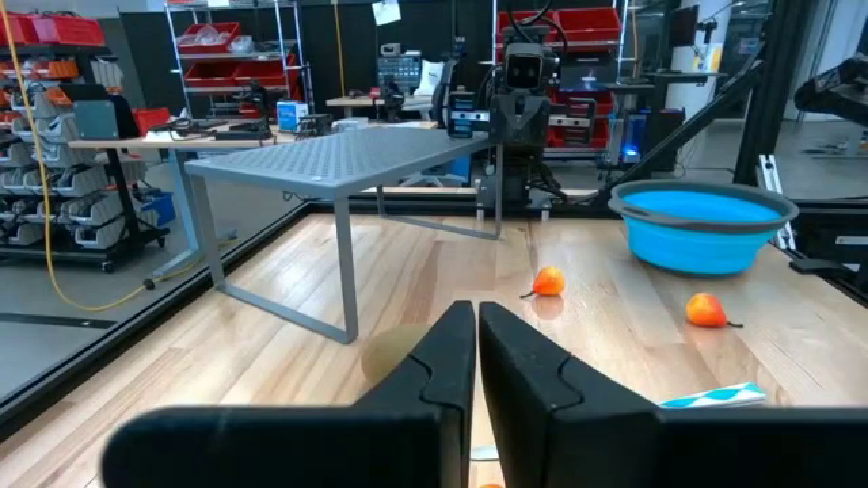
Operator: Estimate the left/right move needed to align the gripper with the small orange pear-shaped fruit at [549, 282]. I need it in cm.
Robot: 11.3 cm to the right
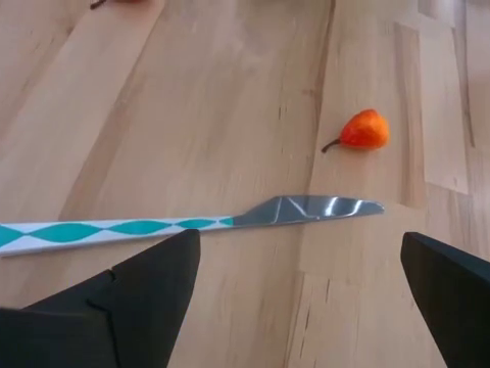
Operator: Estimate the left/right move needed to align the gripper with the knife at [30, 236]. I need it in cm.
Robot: 13.3 cm to the left
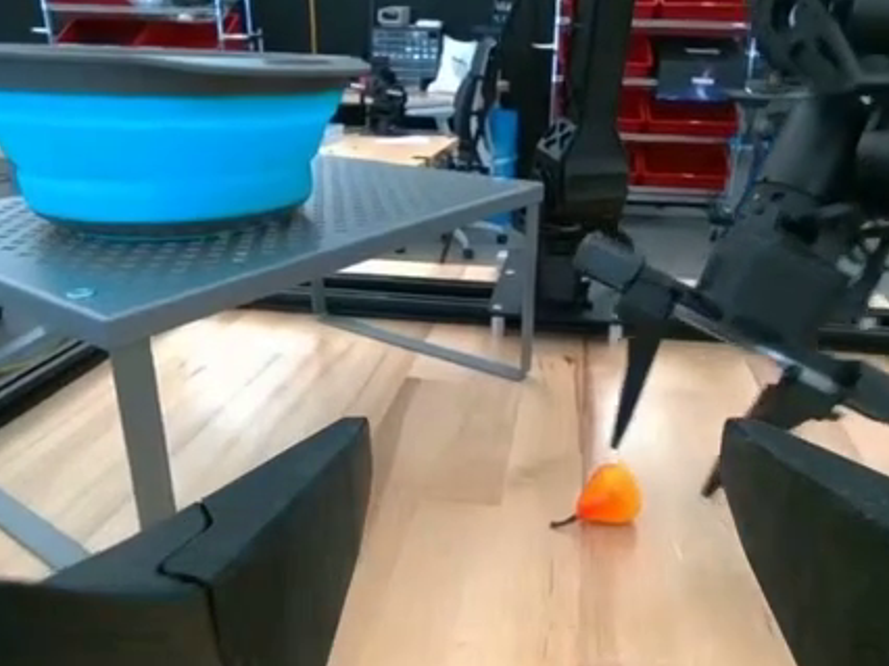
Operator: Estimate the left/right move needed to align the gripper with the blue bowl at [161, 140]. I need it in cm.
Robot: 14.7 cm to the left
